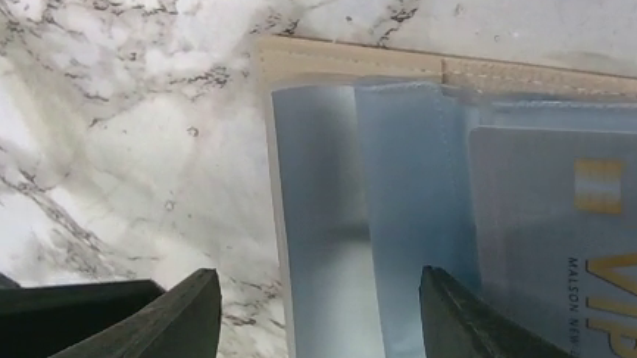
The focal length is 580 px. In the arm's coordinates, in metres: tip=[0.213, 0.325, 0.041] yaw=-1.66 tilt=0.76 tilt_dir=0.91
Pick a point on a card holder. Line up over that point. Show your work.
Card holder: at (353, 69)
Where the gripper would land: (366, 247)
Gap right in the picture: about -0.008 m
Gap up in the picture: about 0.048 m
Picture right, in the arm's axes = (cos(yaw), sin(yaw)) = (cos(-1.66), sin(-1.66)) = (-0.089, -0.996)
Picture up, in the arm's axes = (-sin(yaw), cos(yaw)) = (0.996, -0.089)
Move = gap right * picture right + gap up * picture up = -0.008 * (-0.089, -0.996) + 0.048 * (0.996, -0.089) = (0.049, 0.004) m
New position = tip + move = (0.213, 0.325) + (0.049, 0.004) = (0.262, 0.329) m
Distance to move = sqrt(0.049^2 + 0.004^2) = 0.049 m
Lined up before moving (within 0.02 m)? 0.049 >= 0.02, so no
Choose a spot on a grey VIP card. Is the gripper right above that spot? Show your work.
Grey VIP card: at (618, 261)
Where the gripper would land: (366, 247)
Gap right in the picture: about 0.065 m
Gap up in the picture: about 0.025 m (as if seen from straight overhead; perspective puts the point's pixel below the landing spot)
Picture right, in the arm's axes = (cos(yaw), sin(yaw)) = (cos(-1.66), sin(-1.66)) = (-0.089, -0.996)
Picture up, in the arm's axes = (-sin(yaw), cos(yaw)) = (0.996, -0.089)
Move = gap right * picture right + gap up * picture up = 0.065 * (-0.089, -0.996) + 0.025 * (0.996, -0.089) = (0.019, -0.067) m
New position = tip + move = (0.213, 0.325) + (0.019, -0.067) = (0.232, 0.258) m
Distance to move = sqrt(0.019^2 + (-0.067)^2) = 0.070 m
Lined up (within 0.02 m)? 0.070 >= 0.02, so no
